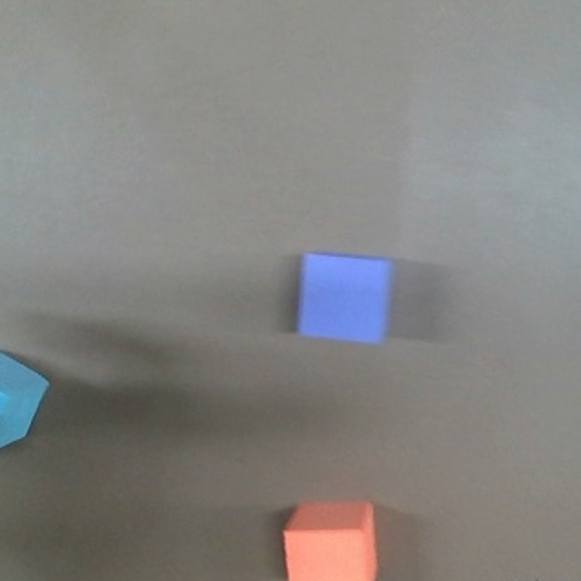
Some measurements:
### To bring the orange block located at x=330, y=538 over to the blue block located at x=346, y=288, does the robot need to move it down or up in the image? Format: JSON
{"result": "up"}

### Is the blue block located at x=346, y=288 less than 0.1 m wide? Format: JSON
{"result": true}

